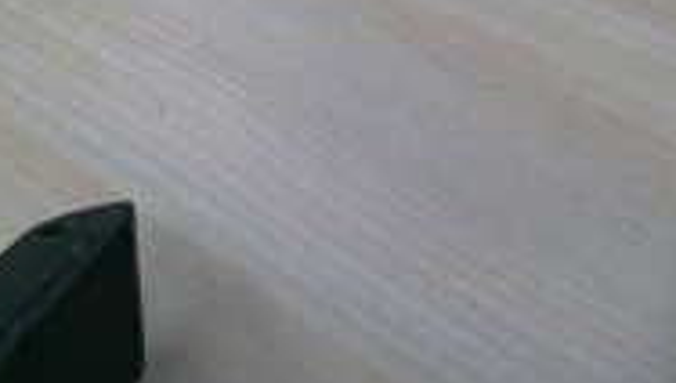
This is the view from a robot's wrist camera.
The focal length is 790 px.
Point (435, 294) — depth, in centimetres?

Approx. 10.8 cm.

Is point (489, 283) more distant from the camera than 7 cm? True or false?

True.

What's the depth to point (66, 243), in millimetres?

Approx. 78 mm.

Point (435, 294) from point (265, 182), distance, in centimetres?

Approx. 3.0 cm.

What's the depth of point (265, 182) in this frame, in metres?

Approx. 0.117 m.

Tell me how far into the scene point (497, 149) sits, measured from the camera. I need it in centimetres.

Approx. 11.8 cm.

